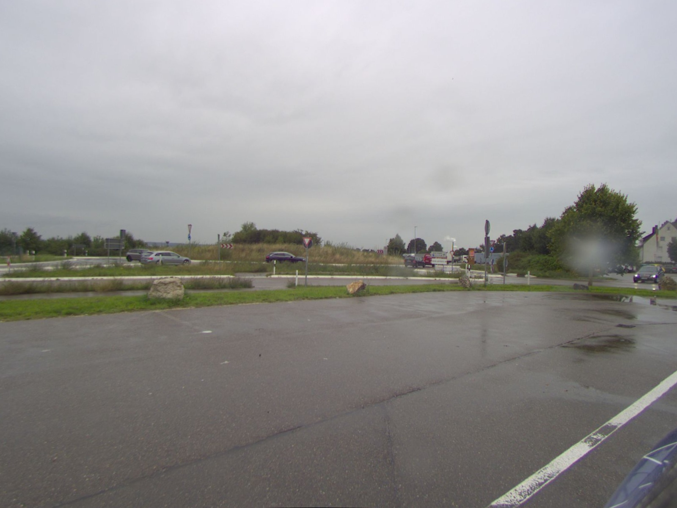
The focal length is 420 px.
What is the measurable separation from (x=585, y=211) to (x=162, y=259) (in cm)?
3335

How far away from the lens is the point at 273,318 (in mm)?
8537

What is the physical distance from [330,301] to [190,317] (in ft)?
13.9

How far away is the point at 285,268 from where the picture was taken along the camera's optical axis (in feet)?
126

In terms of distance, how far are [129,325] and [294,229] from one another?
65194 mm

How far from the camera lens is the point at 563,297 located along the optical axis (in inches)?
587

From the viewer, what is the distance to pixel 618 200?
2350 cm

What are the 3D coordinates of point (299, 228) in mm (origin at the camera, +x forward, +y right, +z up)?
(71887, -6855, 4218)

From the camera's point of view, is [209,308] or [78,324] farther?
[209,308]

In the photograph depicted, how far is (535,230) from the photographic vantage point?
202 feet

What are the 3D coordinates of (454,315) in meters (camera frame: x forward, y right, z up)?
(9.65, 2.60, -1.34)

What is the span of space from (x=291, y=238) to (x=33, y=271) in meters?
42.0

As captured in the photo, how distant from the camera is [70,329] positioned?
6808mm

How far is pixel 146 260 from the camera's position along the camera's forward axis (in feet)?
108

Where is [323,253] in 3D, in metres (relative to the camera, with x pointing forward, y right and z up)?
(56.26, -2.10, 0.04)

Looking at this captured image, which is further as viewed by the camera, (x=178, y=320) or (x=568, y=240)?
(x=568, y=240)

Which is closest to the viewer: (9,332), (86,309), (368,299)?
(9,332)

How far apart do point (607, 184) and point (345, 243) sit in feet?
156

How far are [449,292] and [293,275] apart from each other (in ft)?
66.2

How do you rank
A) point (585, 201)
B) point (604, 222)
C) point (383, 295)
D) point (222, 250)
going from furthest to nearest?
point (222, 250), point (585, 201), point (604, 222), point (383, 295)

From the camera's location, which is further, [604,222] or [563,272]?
[563,272]

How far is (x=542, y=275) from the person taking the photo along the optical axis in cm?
4536

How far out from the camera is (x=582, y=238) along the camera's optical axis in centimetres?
2265
